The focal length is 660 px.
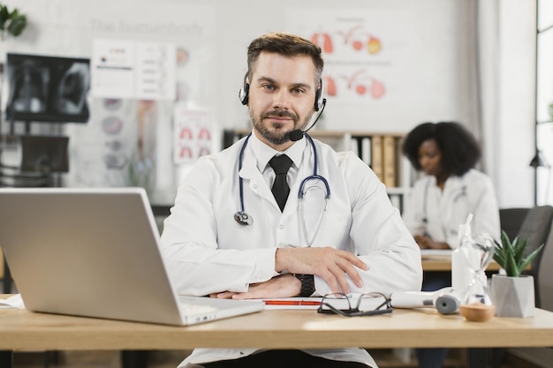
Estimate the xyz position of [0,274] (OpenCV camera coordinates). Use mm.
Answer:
(-1599, 522, 3834)

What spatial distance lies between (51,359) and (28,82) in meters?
1.85

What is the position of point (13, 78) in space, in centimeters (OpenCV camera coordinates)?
(-178, -71, 448)

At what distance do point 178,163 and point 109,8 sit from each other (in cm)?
119

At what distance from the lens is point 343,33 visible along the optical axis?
16.0 ft

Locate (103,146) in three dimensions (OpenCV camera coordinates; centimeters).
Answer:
(-120, -26, 459)

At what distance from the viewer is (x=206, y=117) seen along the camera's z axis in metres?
4.72

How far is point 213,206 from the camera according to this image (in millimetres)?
1780

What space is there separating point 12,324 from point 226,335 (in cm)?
37

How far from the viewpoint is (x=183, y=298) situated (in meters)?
1.33

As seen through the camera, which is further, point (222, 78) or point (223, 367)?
point (222, 78)

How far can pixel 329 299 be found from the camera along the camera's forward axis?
1.22m

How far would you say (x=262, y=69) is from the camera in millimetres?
1839

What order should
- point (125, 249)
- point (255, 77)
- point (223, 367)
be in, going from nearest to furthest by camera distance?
point (125, 249), point (223, 367), point (255, 77)

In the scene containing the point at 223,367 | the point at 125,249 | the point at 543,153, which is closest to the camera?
the point at 125,249

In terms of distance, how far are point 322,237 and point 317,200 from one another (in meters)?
0.11

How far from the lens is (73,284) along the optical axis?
1.12 meters

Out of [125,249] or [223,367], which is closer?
[125,249]

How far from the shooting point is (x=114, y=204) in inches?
38.8

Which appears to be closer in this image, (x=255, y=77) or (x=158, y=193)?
(x=255, y=77)

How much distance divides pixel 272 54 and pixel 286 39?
0.06 metres

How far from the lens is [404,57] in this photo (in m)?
4.91

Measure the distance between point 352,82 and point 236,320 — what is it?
3932 millimetres
